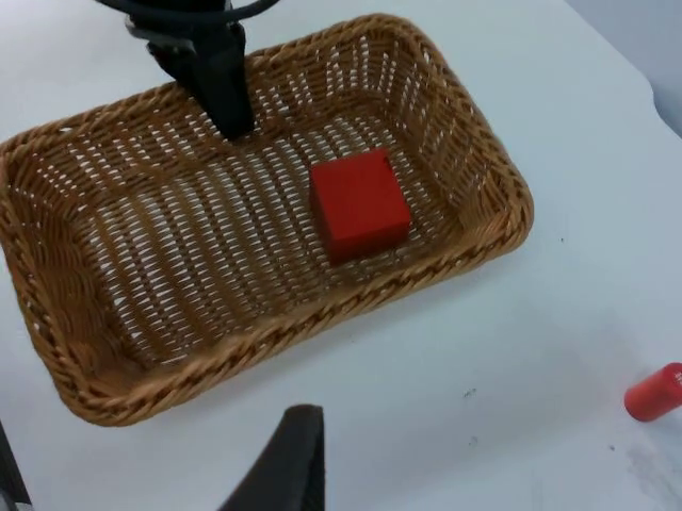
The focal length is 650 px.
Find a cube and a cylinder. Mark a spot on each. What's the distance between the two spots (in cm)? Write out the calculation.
Cube: pixel (359, 204), depth: about 50.7 cm
Cylinder: pixel (655, 392), depth: about 47.7 cm
Gap across the image: about 25.6 cm
Depth gap = 50.7 - 47.7 = 3.0 cm
Distance = sqrt(gap across the image^2 + depth gap^2) = sqrt(25.6^2 + 3.0^2) = 25.8 cm
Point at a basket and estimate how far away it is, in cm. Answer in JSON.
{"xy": [501, 224], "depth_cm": 46.5}
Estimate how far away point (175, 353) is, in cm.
49.1
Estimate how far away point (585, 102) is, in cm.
67.5
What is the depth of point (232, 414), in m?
0.48
